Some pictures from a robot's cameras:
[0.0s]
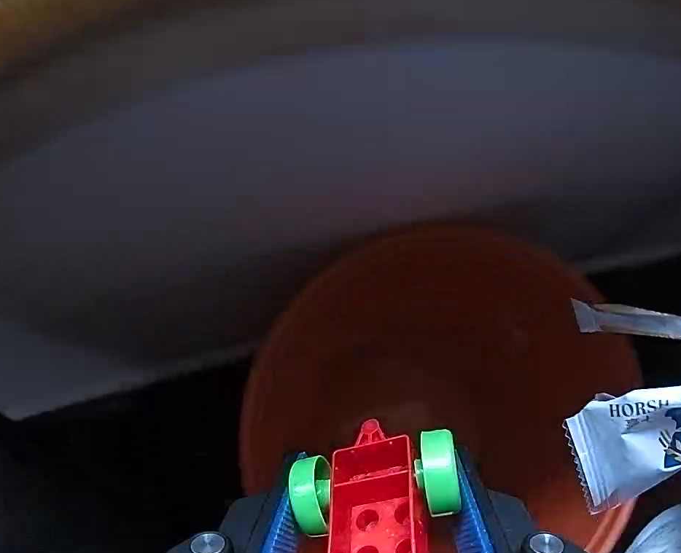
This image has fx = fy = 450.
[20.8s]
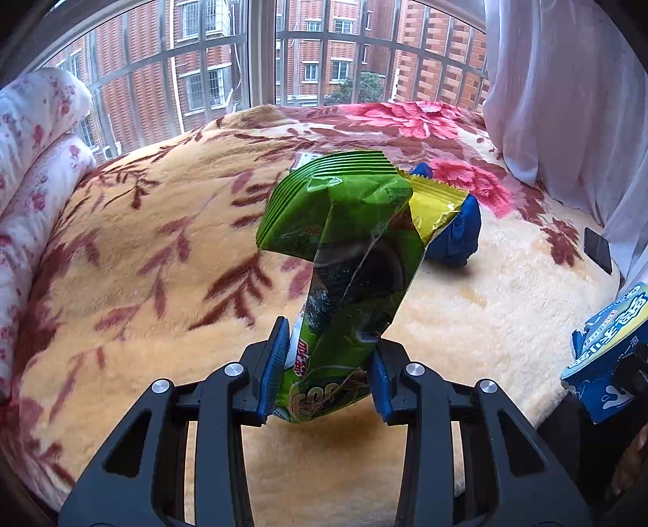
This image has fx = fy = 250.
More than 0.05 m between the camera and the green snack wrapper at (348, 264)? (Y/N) Y.
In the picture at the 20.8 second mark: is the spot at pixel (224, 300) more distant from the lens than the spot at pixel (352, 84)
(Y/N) N.
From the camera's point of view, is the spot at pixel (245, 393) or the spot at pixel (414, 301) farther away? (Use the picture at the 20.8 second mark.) The spot at pixel (414, 301).
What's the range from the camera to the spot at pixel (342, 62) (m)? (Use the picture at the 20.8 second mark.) Around 0.545 m.
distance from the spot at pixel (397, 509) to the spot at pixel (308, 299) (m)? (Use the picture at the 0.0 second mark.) Around 0.161 m.
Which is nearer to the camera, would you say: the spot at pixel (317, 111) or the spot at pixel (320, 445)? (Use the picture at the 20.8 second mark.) The spot at pixel (320, 445).
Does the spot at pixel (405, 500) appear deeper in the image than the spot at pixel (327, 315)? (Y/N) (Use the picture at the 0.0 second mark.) N.
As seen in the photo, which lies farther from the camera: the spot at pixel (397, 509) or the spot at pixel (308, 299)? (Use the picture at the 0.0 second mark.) The spot at pixel (308, 299).
